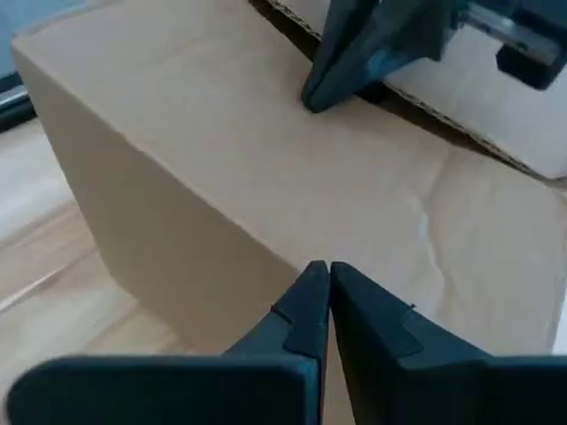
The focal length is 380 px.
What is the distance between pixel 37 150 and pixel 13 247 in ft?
0.404

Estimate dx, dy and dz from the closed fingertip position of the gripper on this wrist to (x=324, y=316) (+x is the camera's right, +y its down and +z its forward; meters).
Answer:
(-0.007, 0.000, -0.036)

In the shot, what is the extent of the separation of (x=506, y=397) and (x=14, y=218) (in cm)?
47.5

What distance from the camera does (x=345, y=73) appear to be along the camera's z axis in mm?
205

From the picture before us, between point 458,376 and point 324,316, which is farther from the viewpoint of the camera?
point 324,316

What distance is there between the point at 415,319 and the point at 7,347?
1.303 feet

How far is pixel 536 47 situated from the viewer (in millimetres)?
164

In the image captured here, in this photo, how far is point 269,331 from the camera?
0.217 feet

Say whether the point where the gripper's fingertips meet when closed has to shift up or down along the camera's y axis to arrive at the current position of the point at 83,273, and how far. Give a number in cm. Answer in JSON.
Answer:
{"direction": "down", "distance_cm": 4.1}

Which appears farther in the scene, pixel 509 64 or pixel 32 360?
pixel 32 360

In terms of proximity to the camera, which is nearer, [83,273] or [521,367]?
[521,367]

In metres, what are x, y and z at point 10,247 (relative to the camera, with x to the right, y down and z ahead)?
(-0.272, 0.035, 0.388)

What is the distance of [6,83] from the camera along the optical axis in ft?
1.570

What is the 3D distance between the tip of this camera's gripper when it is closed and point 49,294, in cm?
36.2

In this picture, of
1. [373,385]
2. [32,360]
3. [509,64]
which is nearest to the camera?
[373,385]

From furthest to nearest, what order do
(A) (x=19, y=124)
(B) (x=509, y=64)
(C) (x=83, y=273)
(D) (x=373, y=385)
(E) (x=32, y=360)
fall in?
1. (A) (x=19, y=124)
2. (C) (x=83, y=273)
3. (E) (x=32, y=360)
4. (B) (x=509, y=64)
5. (D) (x=373, y=385)

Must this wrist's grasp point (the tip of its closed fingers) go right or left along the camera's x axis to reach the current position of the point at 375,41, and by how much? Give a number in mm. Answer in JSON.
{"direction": "right", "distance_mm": 32}

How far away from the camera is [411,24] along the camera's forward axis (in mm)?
191

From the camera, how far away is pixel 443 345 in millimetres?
61

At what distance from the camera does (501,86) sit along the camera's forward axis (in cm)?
23.7

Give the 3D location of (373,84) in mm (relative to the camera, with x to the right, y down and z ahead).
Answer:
(56, -79, 233)

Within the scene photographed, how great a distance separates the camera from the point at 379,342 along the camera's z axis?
0.064 metres

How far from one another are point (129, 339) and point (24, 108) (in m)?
0.312

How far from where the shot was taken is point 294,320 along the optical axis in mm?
70

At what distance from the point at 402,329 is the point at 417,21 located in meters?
0.178

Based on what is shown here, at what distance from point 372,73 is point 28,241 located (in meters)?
0.376

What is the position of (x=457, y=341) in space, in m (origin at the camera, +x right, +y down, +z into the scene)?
(0.029, 0.021, 0.061)
